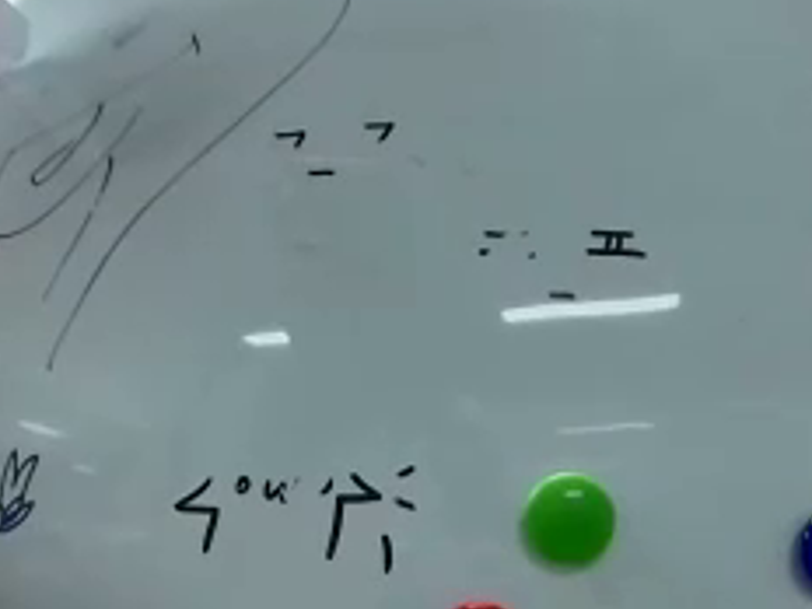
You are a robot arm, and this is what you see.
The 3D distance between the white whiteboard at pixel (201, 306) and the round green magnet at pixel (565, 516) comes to 16.8 centimeters.
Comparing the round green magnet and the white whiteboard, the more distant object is the white whiteboard.
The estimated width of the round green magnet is 3.0 centimeters.
